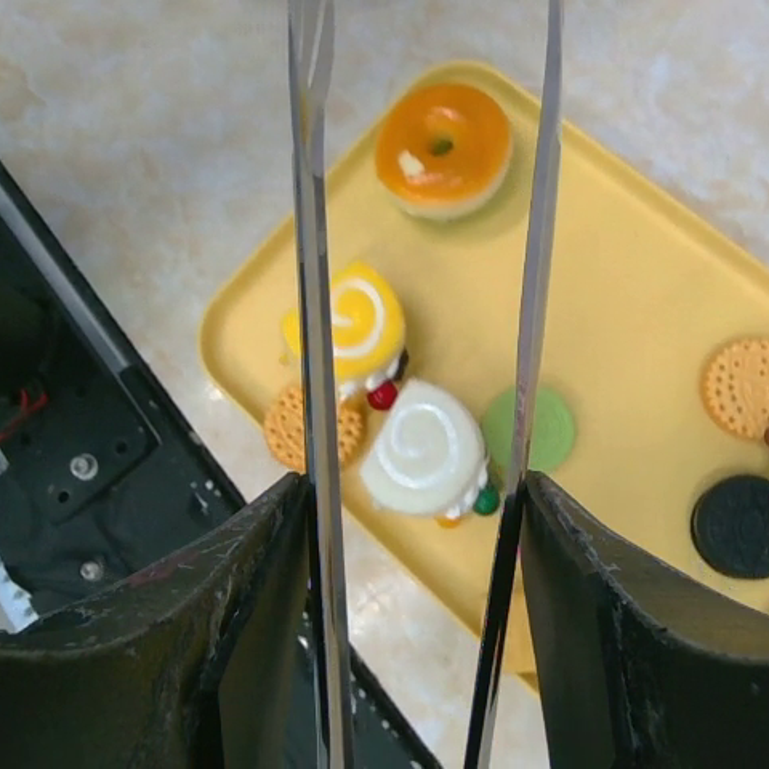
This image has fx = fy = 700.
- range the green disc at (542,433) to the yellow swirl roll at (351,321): 4.1 inches.
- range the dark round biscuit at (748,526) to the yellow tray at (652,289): 4.7 inches.
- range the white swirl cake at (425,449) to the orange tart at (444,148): 5.9 inches.
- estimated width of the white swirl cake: 2.1 inches.
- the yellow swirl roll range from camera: 12.6 inches.
